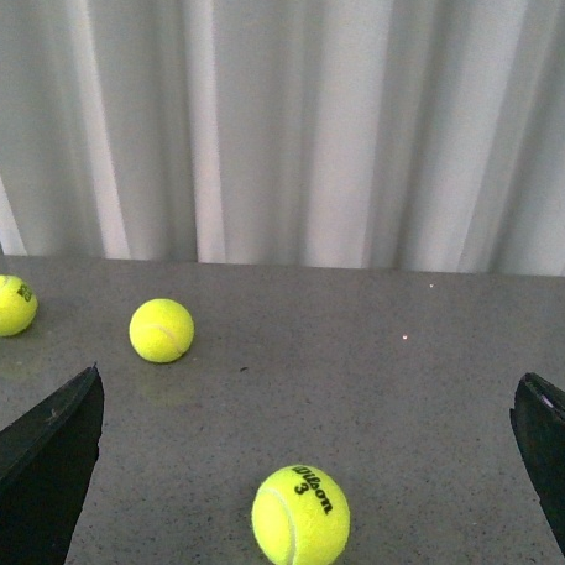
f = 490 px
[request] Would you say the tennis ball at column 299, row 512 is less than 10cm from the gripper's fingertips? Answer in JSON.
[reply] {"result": false}
